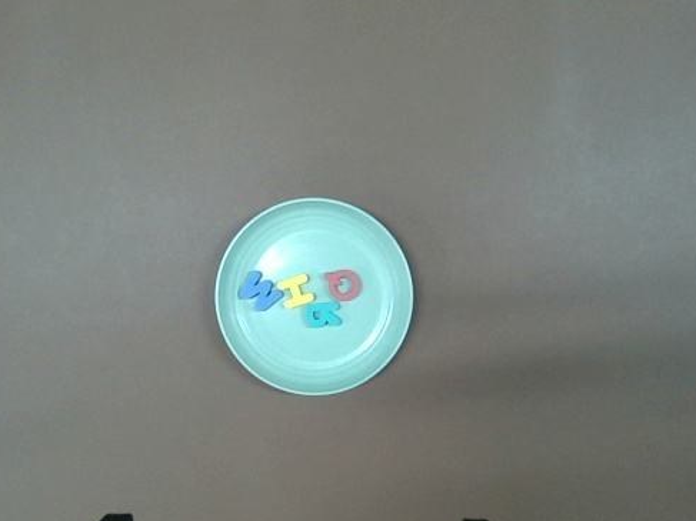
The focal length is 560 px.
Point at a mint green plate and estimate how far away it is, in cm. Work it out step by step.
Location: (302, 361)
Edge pixels: (215, 296), (413, 296)
Span in the image = 413 - 215 = 198 px
True span: about 20.1 cm
Distance from the camera = focal length * true span / span in the image = 560 * 20.1 / 198 = 56.8 cm
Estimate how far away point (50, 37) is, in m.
0.544
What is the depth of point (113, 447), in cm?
60.3
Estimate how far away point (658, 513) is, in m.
0.627
